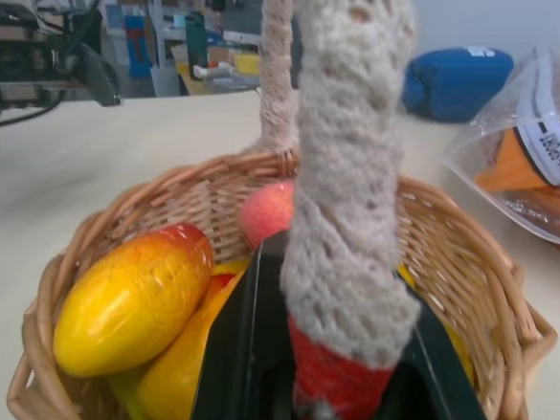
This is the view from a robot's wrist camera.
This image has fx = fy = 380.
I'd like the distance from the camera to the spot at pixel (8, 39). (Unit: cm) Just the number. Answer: 22.4
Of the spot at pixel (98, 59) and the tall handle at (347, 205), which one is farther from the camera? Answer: spot at pixel (98, 59)
